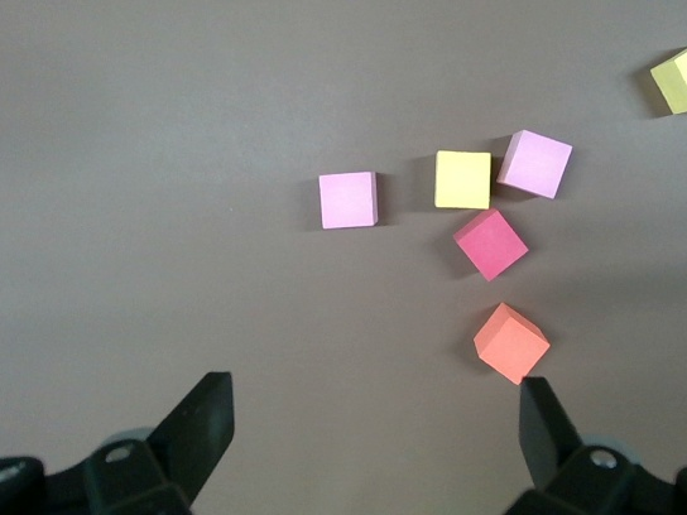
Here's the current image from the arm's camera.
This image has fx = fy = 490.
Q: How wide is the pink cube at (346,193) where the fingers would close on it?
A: approx. 62mm
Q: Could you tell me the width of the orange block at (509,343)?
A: approx. 77mm
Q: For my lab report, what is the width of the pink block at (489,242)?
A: approx. 59mm
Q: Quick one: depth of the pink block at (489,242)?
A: approx. 562mm
